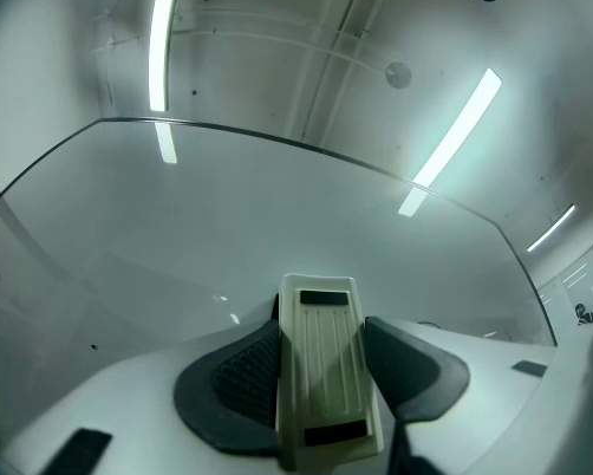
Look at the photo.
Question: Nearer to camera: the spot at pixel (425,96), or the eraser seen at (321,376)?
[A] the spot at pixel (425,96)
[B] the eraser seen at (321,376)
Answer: B

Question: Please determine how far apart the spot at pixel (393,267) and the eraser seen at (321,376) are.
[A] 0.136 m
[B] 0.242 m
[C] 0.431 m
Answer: A

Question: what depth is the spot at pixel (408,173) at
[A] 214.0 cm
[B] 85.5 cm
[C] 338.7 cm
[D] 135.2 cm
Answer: A

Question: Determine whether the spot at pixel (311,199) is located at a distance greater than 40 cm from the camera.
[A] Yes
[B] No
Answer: B

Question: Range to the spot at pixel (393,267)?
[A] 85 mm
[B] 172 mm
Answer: B

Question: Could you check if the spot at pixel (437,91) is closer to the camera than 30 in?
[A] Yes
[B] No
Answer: B

